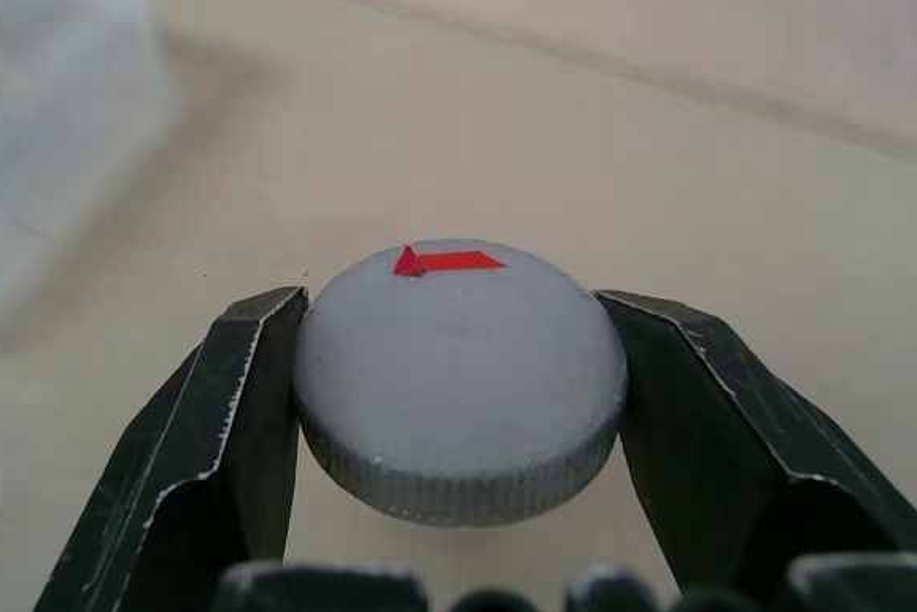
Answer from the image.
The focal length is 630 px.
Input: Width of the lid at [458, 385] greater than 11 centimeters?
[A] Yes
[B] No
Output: B
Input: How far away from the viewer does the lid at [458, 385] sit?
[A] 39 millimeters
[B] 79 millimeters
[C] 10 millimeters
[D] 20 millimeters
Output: B
